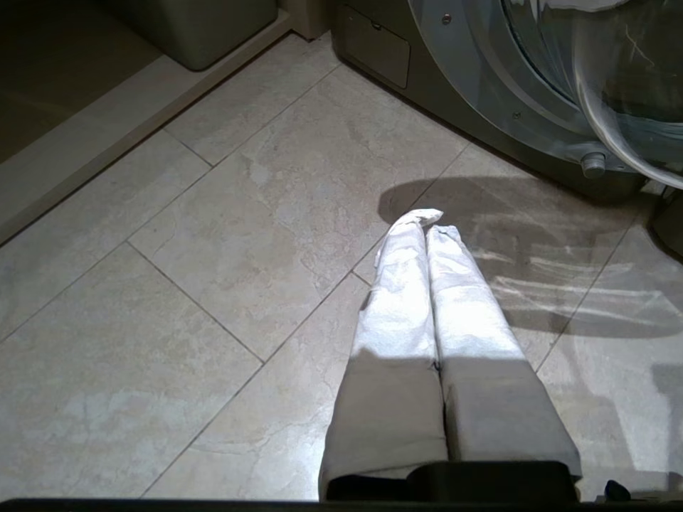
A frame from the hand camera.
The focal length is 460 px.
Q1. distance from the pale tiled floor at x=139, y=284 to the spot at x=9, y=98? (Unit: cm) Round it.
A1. It's about 48 cm.

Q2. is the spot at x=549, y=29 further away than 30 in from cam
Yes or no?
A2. no

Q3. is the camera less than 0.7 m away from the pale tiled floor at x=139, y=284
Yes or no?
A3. no

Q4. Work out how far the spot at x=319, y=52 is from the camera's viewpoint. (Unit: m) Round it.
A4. 1.06 m or so.

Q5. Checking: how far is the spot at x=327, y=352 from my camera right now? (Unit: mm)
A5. Roughly 759 mm.

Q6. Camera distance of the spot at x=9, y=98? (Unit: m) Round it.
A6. Maybe 0.96 m.

